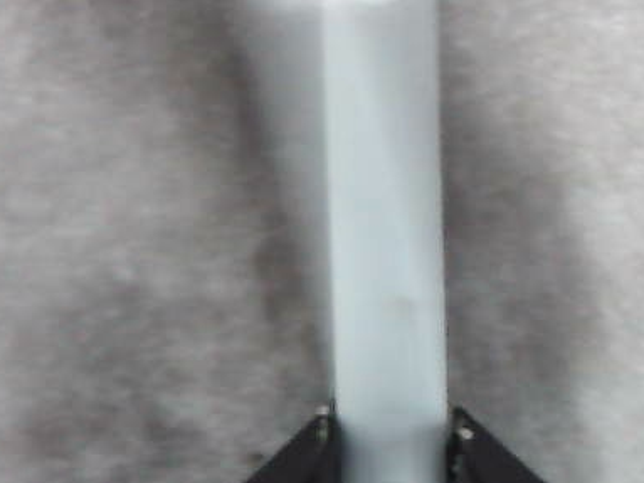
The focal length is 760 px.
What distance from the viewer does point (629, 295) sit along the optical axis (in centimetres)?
13.6

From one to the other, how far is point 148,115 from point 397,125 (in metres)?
0.05

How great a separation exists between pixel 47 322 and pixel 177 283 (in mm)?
22

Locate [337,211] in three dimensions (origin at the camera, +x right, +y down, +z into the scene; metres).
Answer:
(0.002, -0.005, 0.117)

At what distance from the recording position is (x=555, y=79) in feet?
0.46

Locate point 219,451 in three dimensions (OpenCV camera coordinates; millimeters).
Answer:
(-18, 36, 133)

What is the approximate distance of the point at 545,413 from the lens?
134 mm

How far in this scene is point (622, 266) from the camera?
13.6 cm

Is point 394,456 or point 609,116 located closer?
point 394,456

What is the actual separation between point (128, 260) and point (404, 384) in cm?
5.4

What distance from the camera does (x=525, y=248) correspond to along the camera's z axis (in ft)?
0.45

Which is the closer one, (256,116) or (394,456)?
(394,456)

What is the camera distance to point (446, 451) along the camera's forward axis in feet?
0.39

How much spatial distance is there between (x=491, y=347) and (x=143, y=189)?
0.221 ft

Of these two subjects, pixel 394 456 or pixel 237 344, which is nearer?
pixel 394 456

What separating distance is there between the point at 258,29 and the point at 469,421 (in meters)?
0.08

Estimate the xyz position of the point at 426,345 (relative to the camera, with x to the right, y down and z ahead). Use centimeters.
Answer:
(1.6, 1.6, 11.5)

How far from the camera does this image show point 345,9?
117mm

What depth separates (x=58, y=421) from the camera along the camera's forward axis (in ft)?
0.44

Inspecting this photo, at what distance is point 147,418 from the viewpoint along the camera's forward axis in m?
0.13
